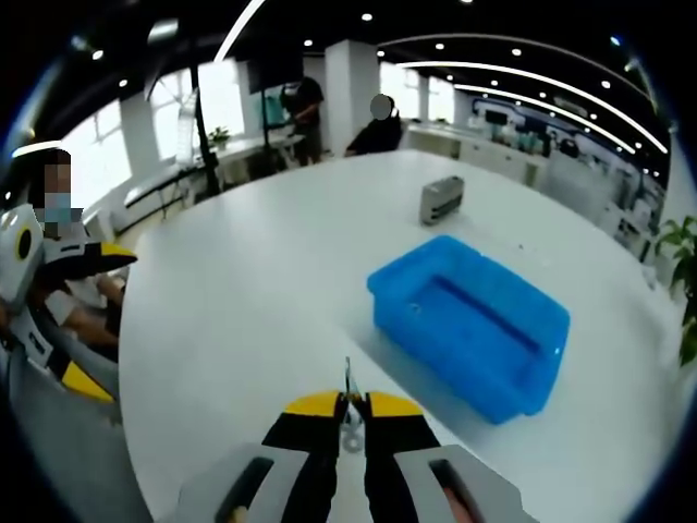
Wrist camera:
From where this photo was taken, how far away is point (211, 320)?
8.8 in
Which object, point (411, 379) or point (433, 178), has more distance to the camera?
Point (433, 178)
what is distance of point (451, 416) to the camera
5.7 in
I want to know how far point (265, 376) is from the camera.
7.0 in
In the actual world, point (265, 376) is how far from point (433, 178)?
25.3 in
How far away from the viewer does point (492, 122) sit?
123.7 in
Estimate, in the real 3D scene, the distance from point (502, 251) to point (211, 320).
16.5 in
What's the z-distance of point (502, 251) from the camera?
12.3 in
